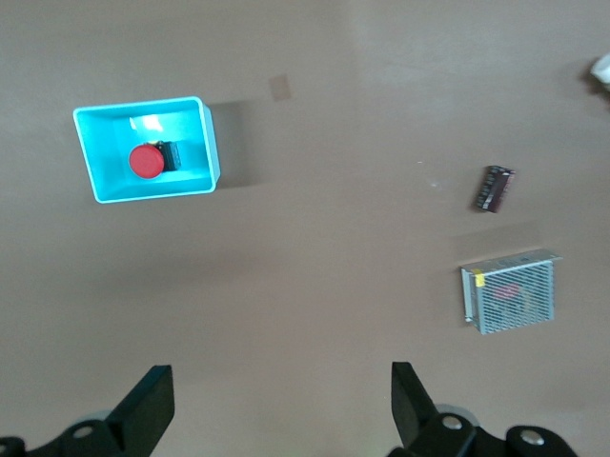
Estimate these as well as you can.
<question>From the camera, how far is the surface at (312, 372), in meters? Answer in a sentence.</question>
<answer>The distance between the lens and the surface at (312, 372) is 0.592 m.</answer>
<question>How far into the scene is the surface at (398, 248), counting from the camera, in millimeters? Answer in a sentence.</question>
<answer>In camera coordinates, the surface at (398, 248) has a depth of 538 mm.</answer>
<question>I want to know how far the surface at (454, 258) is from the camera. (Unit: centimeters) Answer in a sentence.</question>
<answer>The distance between the lens and the surface at (454, 258) is 54.6 cm.</answer>
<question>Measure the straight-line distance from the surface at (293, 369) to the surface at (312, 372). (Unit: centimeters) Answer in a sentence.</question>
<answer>Measured point to point, the surface at (293, 369) and the surface at (312, 372) are 3.1 cm apart.</answer>
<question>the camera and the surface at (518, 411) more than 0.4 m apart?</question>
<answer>Yes</answer>
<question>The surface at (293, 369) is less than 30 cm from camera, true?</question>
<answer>No</answer>
